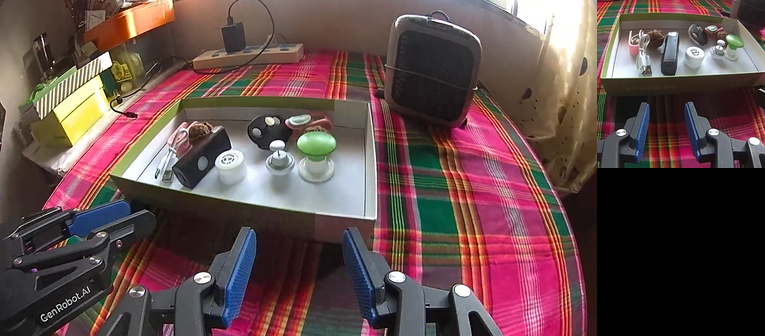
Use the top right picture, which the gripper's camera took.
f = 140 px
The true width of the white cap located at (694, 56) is 2.7 centimeters.
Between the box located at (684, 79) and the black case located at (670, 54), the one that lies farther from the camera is the black case.
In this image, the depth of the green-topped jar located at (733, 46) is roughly 20.3 centimeters.
